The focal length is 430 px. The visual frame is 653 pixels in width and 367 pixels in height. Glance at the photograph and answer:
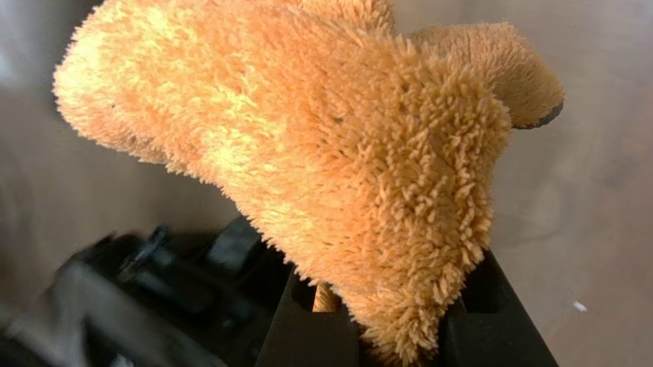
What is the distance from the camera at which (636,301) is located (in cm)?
39.6

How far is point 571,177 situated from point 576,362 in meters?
0.232

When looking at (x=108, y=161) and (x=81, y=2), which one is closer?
(x=81, y=2)

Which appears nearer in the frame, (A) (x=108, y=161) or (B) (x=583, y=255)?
(B) (x=583, y=255)

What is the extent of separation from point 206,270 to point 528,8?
42.8 cm

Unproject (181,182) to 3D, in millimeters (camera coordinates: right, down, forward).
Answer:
(-222, -1, 671)

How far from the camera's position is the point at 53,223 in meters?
0.974

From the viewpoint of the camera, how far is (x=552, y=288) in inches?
17.20

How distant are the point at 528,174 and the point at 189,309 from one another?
37.2 cm

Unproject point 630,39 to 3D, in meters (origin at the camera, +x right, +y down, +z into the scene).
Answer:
(0.234, -0.111, 0.315)

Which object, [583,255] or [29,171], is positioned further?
[29,171]

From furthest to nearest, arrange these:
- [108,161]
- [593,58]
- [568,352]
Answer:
[108,161] > [568,352] > [593,58]

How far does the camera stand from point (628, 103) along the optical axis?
0.333m

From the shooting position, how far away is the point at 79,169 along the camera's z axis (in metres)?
0.802

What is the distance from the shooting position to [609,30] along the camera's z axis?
320 millimetres

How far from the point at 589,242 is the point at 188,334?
0.405 meters

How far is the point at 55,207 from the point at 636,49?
1.032m

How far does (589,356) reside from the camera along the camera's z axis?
0.448 meters

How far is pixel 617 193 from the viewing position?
0.364 m

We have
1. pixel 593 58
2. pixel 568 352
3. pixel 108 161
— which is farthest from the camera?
pixel 108 161

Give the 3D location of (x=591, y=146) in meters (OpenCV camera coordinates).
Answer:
(0.233, -0.032, 0.360)

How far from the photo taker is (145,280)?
0.489 meters

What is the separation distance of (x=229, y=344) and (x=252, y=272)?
124 millimetres
